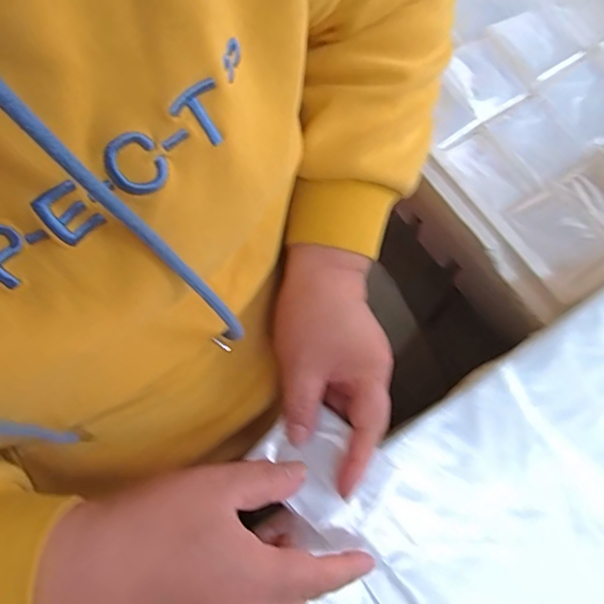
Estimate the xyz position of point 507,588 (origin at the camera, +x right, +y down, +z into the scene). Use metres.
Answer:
(0.128, 0.179, 0.318)

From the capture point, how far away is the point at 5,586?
0.224 metres

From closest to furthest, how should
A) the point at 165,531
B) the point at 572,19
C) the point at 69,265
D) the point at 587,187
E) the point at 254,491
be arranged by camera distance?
1. the point at 69,265
2. the point at 165,531
3. the point at 254,491
4. the point at 587,187
5. the point at 572,19

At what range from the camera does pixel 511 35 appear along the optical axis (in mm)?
547

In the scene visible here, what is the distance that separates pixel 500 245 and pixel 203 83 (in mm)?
355

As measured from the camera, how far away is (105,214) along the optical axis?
201 mm

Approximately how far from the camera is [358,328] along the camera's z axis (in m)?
0.317

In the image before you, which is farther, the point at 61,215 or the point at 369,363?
the point at 369,363

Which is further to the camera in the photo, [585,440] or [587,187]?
[587,187]

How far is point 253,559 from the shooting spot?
25.5cm

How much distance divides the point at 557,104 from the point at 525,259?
18.4cm

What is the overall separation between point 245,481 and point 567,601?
8.53 inches

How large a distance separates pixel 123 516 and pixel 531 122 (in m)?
0.501

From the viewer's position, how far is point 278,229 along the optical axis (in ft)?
1.066

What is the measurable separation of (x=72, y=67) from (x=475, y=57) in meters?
0.491

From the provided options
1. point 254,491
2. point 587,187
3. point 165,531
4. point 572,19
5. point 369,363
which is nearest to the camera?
point 165,531

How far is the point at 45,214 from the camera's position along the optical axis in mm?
190

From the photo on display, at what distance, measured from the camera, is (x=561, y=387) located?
0.350 metres

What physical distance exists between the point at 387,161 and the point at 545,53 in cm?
34.1

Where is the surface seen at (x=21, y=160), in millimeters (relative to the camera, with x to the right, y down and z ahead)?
(-97, -49, 177)

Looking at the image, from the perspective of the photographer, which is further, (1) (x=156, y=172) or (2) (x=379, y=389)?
(2) (x=379, y=389)

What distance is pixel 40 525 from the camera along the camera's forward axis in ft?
0.793

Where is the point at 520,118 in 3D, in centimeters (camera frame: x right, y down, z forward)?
(22.0, -18.4, 51.3)
